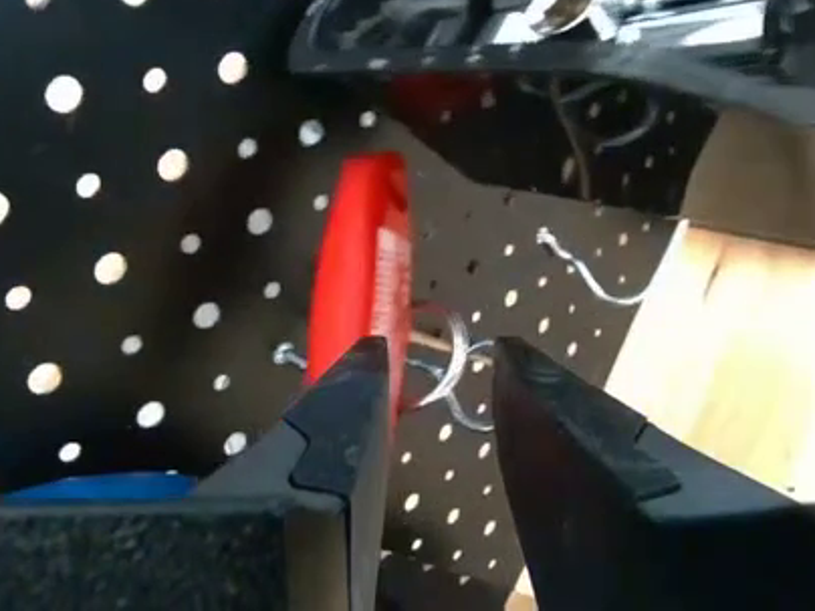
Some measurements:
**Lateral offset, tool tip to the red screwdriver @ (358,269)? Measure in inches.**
Left by 0.7 in.

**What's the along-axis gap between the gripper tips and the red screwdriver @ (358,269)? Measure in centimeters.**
2.1 cm.

